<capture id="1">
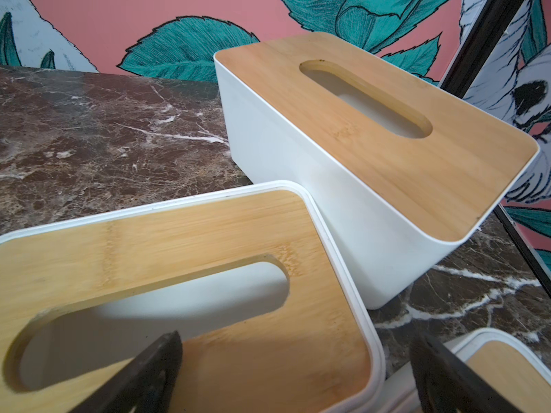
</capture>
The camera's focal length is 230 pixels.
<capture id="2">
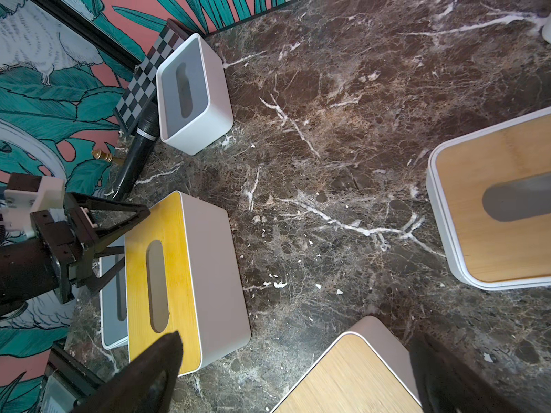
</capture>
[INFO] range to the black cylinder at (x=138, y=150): 21.0 inches
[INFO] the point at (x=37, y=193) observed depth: 11.5 inches
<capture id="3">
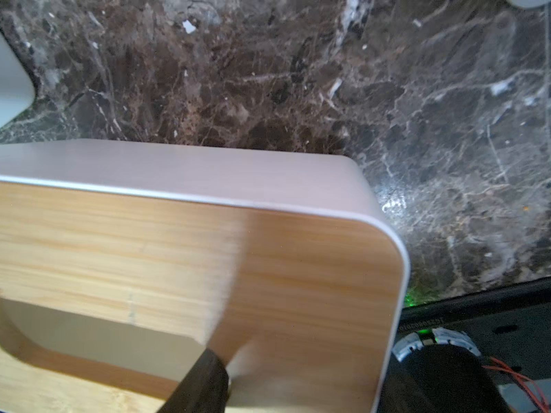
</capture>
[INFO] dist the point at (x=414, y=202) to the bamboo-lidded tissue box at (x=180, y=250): 5.9 inches
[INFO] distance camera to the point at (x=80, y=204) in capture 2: 10.8 inches
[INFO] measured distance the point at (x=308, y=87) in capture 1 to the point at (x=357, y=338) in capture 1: 6.0 inches
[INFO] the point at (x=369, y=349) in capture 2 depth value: 6.8 inches
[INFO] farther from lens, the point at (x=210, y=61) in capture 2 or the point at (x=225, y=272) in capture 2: the point at (x=210, y=61) in capture 2
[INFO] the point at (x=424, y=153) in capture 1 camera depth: 5.1 inches
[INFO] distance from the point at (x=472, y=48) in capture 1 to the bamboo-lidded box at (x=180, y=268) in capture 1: 18.5 inches
